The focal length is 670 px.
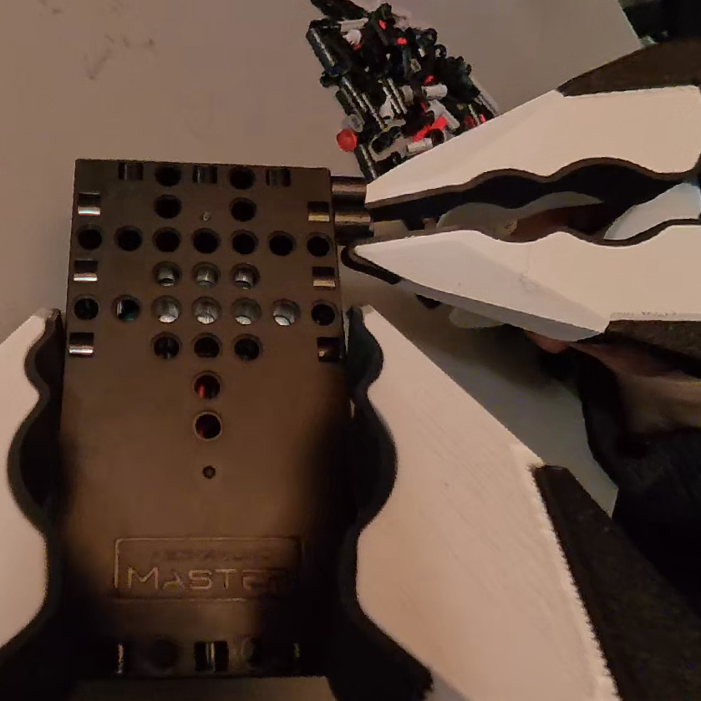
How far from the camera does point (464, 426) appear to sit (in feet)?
0.34

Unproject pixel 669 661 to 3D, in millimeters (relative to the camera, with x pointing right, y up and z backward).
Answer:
(30, -31, -74)

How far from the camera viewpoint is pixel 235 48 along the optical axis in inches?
8.93

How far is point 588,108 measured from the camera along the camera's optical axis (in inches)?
7.58

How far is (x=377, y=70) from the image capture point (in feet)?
0.93

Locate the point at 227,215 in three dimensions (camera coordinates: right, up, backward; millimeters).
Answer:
(-28, 29, -143)

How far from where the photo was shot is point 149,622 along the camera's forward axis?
10.9 centimetres

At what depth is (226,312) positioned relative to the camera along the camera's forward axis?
0.440ft

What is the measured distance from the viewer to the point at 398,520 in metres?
0.09

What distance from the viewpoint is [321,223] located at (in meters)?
0.15

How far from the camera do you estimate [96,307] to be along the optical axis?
0.13m

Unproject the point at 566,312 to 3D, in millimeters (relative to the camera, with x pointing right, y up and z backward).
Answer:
(49, 8, -179)
